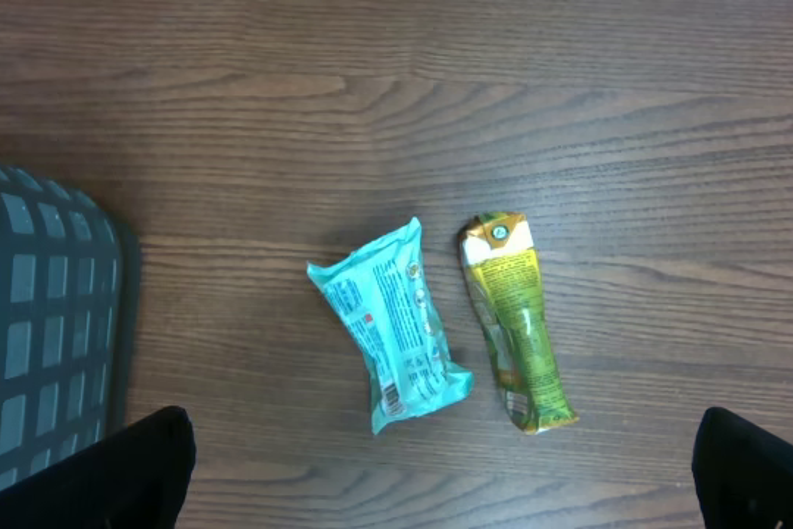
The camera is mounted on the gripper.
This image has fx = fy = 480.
Distance from the jaw tips to the grey basket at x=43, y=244 along the approach axis? about 146 millimeters
After going 490 millimeters forward, am I still short of the packet at x=372, y=287? True or false? false
How far does the packet at x=372, y=287 sit to either side of the jaws? 42 millimeters left
How much do the fingers need to go left or right to get in line with the grey basket? 196 millimeters left
